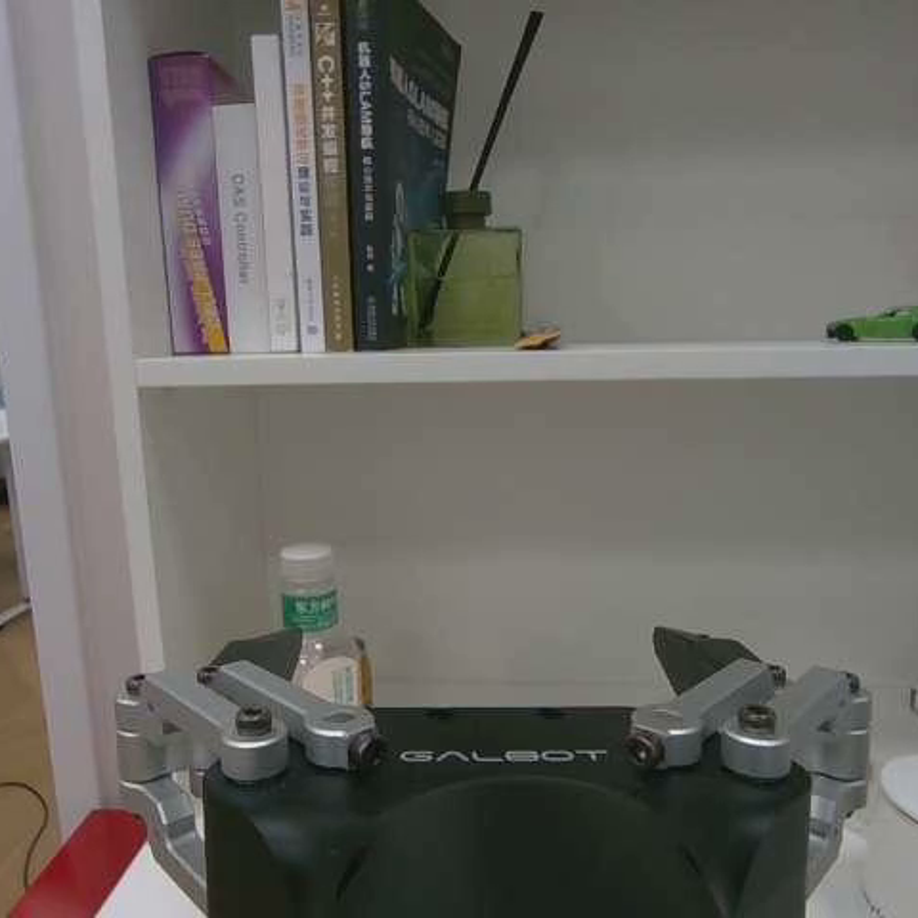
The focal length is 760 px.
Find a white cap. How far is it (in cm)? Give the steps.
Location: (308, 563)
Endpoints: (282, 563), (333, 563)
Apparent size = 333 - 282 = 51 px
Physical size ≈ 3.6 cm
Depth = focal length × physical size / apparent size = 760 × 3.6 / 51 = 53.6 cm
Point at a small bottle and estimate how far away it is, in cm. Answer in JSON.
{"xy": [333, 664], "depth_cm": 54.2}
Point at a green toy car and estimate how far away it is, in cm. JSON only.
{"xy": [911, 324], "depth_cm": 51.3}
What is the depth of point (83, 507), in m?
0.781
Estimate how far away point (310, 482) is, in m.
0.744
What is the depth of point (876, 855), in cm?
43.3
